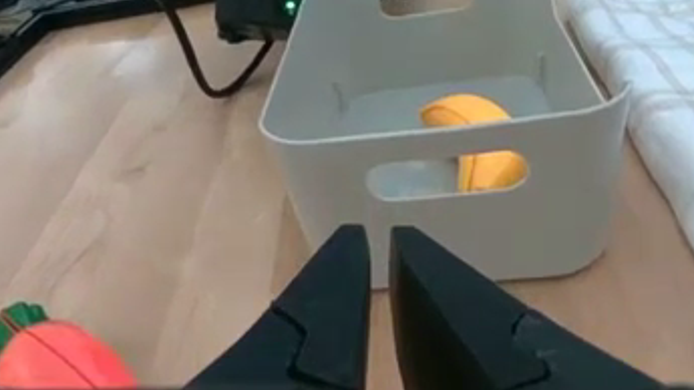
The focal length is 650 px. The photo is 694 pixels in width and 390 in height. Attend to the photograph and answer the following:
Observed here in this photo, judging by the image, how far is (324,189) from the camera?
0.249 metres

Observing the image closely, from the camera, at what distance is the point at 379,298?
11.19 inches

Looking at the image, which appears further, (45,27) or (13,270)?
(45,27)

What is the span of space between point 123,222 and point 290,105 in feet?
0.427

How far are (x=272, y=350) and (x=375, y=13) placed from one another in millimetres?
356

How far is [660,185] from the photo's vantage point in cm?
30.3

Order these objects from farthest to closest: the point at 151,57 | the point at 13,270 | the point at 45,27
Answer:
1. the point at 45,27
2. the point at 151,57
3. the point at 13,270

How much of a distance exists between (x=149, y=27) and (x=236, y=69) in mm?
182

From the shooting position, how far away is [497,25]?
15.58 inches

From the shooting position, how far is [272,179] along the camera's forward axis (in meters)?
0.375

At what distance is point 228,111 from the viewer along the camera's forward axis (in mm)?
458

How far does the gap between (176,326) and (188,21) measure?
0.416 m

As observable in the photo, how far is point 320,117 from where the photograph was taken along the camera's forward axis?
14.47 inches

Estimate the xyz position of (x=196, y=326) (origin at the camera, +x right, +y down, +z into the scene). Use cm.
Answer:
(-6.7, 5.8, 29.2)

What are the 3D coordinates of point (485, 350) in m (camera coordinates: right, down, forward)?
(0.014, 0.016, 0.067)

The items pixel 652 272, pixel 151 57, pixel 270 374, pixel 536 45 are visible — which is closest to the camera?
pixel 270 374

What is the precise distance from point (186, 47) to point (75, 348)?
28.4cm

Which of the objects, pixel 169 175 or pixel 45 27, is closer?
pixel 169 175

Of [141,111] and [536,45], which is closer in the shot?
[536,45]

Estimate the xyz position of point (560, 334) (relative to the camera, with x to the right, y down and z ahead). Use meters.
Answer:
(0.022, 0.015, 0.071)

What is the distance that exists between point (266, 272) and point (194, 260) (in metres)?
0.042

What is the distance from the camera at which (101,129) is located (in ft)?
1.545

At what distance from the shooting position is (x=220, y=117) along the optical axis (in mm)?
452
